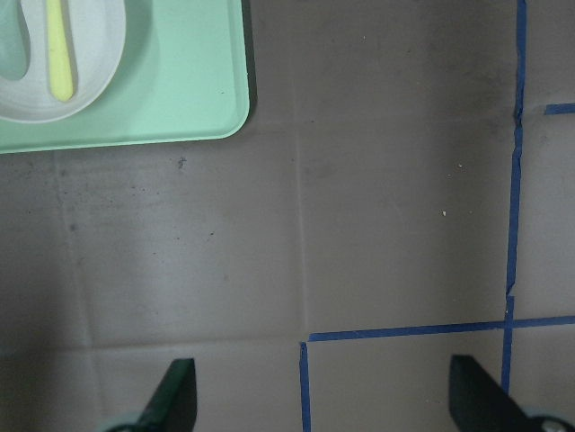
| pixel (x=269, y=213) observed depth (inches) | 17.6 |
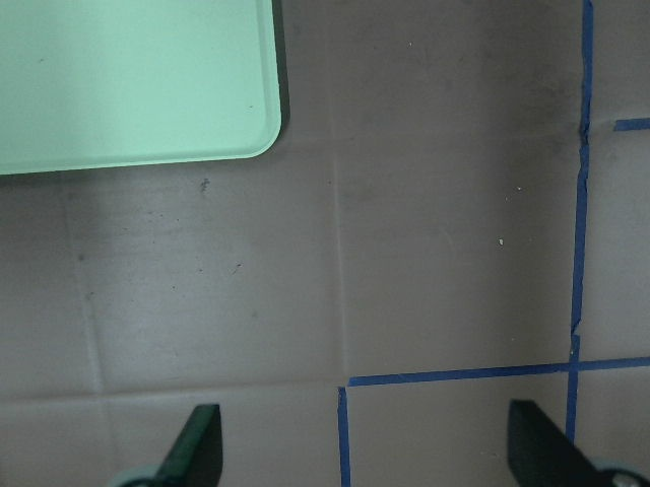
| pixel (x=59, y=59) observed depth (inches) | 16.1 |
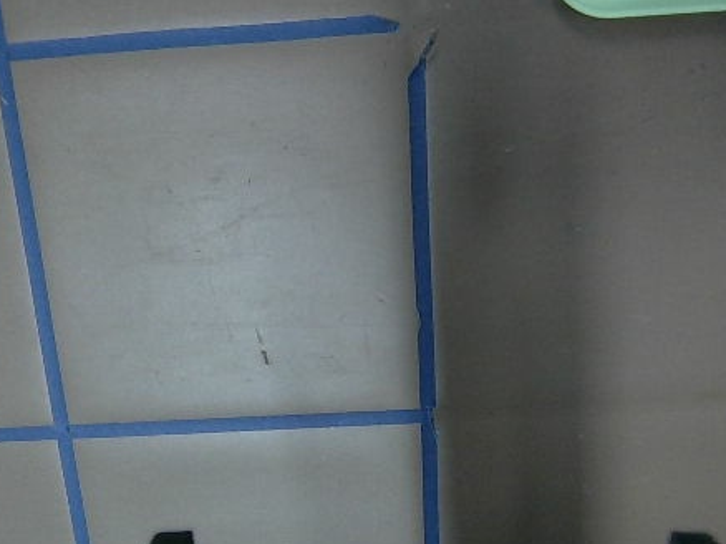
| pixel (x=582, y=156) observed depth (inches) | 17.8 |
